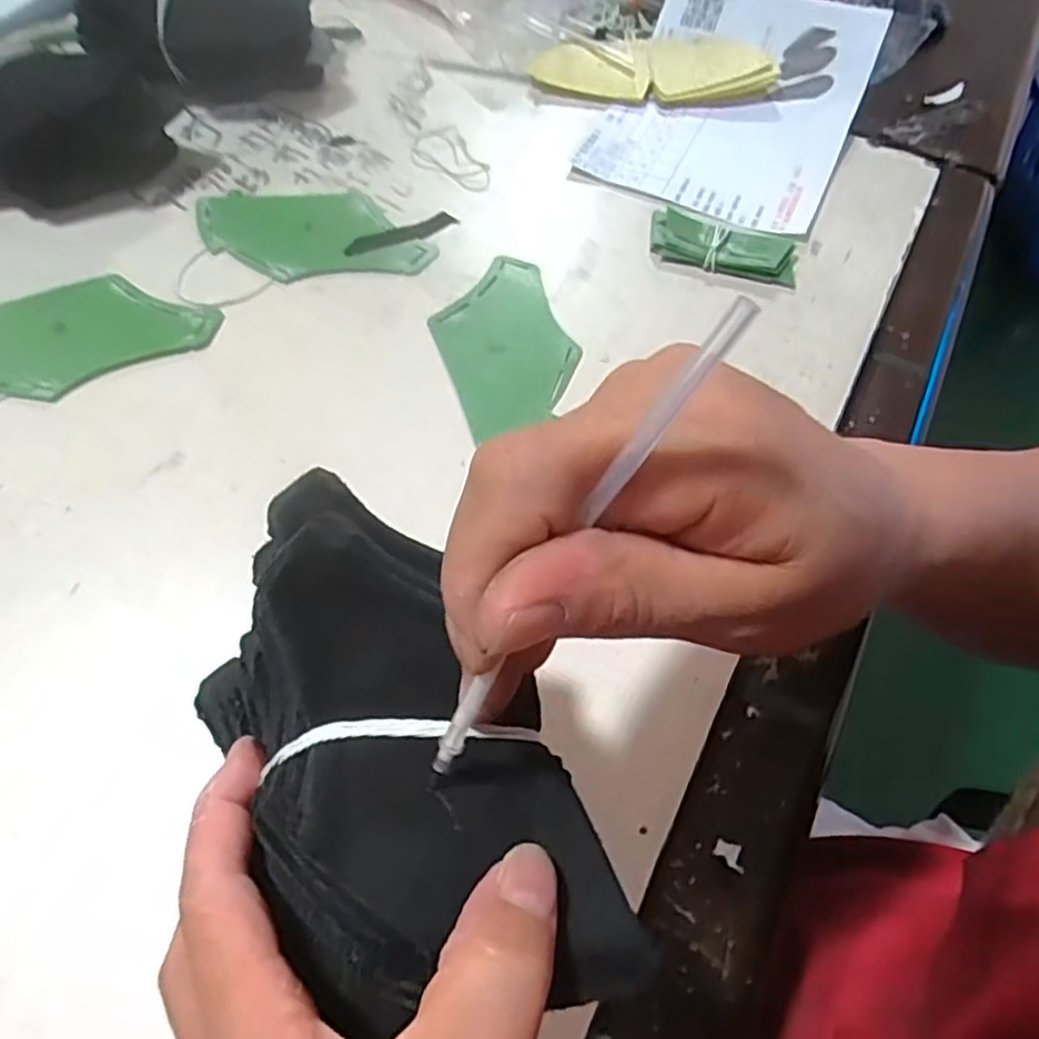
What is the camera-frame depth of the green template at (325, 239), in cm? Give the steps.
Edges: (204, 245), (434, 247)
Real span parallel to the image plane ~ 12.8 cm
Span in the image = sqrt((434 - 204)**2 + (247 - 245)**2) = 230 px
Focal length ~ 760 px
Distance from the camera = focal length * real span / span in the image = 760 * 12.8 / 230 = 42.3 cm
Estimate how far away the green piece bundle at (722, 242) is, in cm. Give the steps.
Edges: (650, 229), (794, 265)
Real span parallel to the image plane ~ 8.2 cm
Span in the image = sqrt((794 - 650)**2 + (265 - 229)**2) = 148 px
Distance from the camera = focal length * real span / span in the image = 760 * 8.2 / 148 = 42.1 cm
